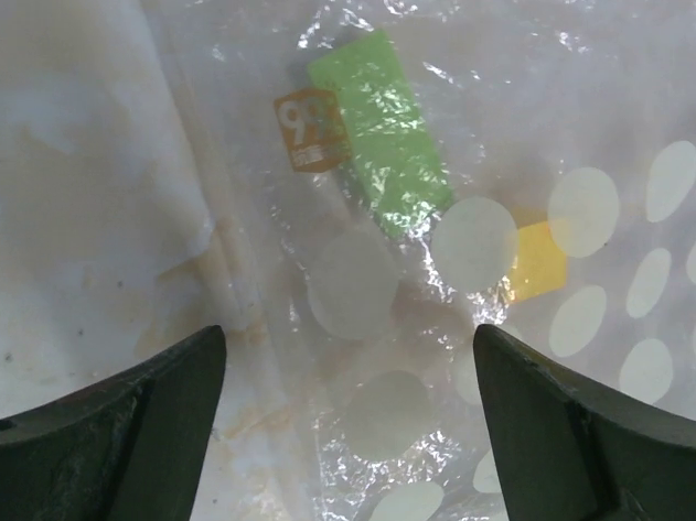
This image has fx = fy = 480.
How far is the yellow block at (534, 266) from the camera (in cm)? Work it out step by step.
Physical size ~ 3.3 cm
Edges: (534, 214), (534, 295)
Apparent size = 295 - 214 = 81 px
Depth = focal length * physical size / apparent size = 480 * 3.3 / 81 = 19.6 cm
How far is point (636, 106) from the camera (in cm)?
18.5
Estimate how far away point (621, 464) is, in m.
0.067
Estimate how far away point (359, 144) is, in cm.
15.1
